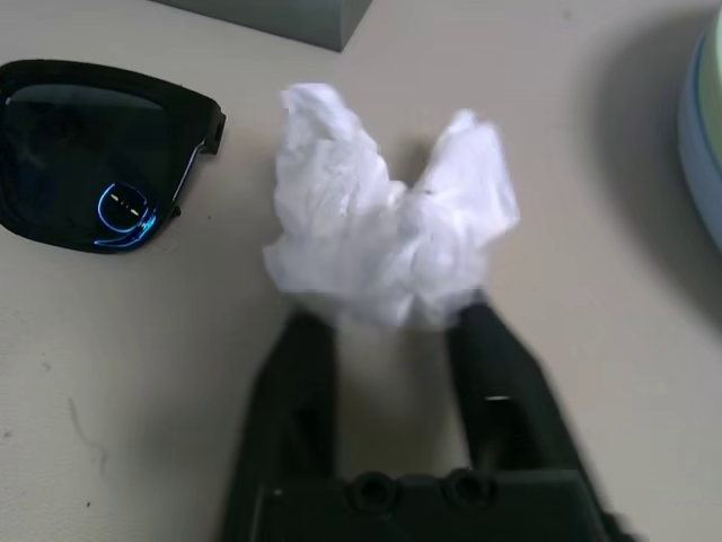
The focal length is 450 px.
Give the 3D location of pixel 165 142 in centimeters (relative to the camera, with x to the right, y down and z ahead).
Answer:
(-5.8, -3.9, 13.4)

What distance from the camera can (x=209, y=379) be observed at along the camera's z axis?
118mm

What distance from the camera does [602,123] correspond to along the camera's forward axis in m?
0.167

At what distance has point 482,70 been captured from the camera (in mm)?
177

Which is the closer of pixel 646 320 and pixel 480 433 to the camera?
pixel 480 433

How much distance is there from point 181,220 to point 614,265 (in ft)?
0.452

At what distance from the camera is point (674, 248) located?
14.3 cm

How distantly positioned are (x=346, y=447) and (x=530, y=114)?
136 millimetres

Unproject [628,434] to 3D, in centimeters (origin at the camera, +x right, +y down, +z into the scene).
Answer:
(7.3, 4.3, 11.7)

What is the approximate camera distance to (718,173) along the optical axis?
0.407 feet

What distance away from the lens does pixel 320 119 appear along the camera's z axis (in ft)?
0.355

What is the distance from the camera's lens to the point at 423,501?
0.059m

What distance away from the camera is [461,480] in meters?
0.062

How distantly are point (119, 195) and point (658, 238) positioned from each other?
0.563 feet

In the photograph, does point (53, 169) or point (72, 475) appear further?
point (53, 169)

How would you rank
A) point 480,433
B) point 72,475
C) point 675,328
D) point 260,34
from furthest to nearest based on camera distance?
point 260,34, point 675,328, point 72,475, point 480,433

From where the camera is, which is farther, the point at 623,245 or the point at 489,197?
the point at 623,245

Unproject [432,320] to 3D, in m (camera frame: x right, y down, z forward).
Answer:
(0.018, 0.011, 0.103)

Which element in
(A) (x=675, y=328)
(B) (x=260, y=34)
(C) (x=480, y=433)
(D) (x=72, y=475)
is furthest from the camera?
(B) (x=260, y=34)

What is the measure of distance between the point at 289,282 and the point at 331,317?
0.042ft

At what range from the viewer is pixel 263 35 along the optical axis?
18.2 cm

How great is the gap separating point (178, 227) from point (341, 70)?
90mm
